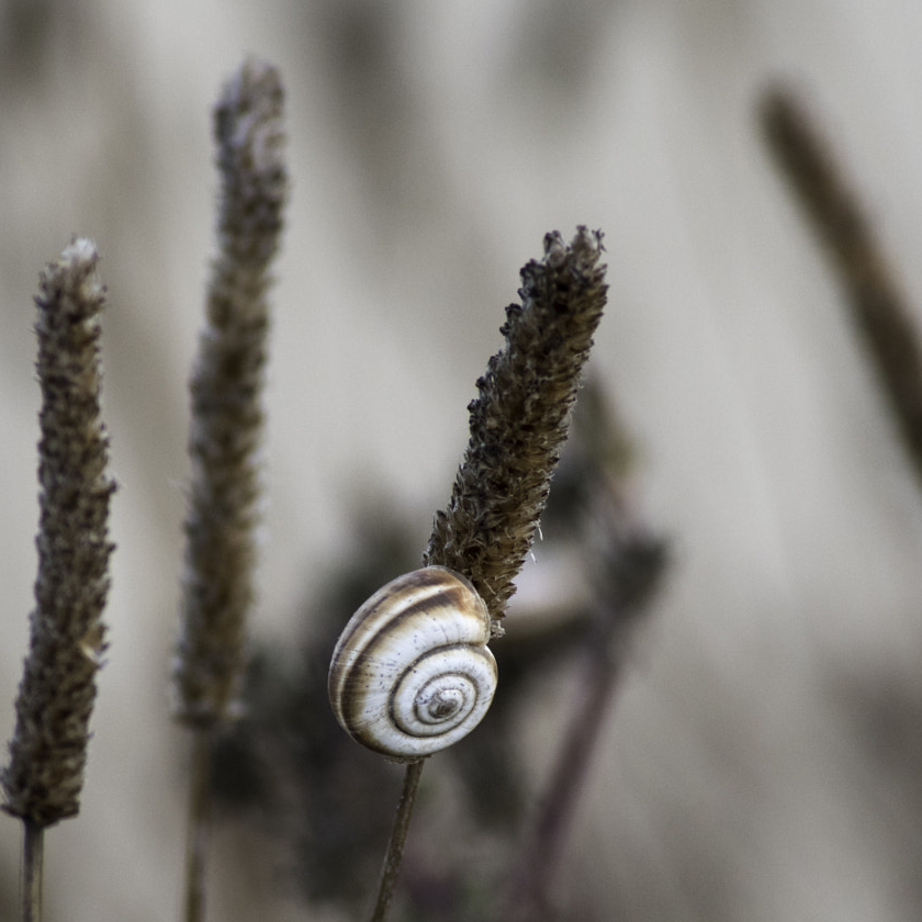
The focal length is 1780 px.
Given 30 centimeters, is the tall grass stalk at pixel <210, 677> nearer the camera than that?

Yep

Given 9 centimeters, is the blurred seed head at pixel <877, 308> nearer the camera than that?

Nope

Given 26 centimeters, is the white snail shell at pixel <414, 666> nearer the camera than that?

Yep

